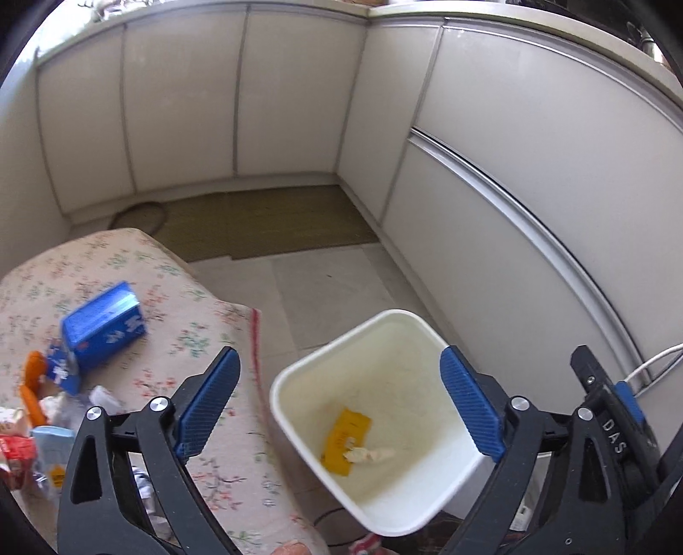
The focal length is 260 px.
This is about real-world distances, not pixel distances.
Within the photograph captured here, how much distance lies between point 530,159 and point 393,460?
0.573m

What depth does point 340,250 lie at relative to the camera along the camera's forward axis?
802 millimetres

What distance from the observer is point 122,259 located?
304 mm

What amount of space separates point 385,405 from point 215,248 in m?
0.617

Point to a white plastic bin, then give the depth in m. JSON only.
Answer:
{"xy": [376, 423], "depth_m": 0.451}

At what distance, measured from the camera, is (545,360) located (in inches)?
12.99

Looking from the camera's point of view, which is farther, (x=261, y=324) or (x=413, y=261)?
(x=413, y=261)

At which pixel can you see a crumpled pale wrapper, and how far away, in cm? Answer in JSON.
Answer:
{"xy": [369, 455], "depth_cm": 40.1}

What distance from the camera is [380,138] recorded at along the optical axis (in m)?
0.683

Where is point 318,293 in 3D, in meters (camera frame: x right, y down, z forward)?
(-0.057, 0.036, 0.676)

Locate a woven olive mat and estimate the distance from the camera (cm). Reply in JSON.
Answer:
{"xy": [265, 222], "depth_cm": 83.0}

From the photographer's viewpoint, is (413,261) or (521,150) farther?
(413,261)

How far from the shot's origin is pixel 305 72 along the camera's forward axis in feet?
2.139

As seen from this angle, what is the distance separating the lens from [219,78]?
56.5 centimetres

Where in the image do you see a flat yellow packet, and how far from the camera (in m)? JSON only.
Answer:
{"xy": [344, 440], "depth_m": 0.419}

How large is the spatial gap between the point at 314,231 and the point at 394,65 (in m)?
0.576

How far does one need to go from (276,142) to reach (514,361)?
93.6 cm

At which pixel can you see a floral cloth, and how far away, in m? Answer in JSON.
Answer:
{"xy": [179, 299], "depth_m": 0.287}

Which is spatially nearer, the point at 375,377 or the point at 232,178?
the point at 375,377

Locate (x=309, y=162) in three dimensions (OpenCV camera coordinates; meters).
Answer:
(-0.120, -0.444, 0.928)

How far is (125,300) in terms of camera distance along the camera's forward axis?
226 mm

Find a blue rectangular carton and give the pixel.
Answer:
[105,327]

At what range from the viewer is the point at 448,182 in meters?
0.495
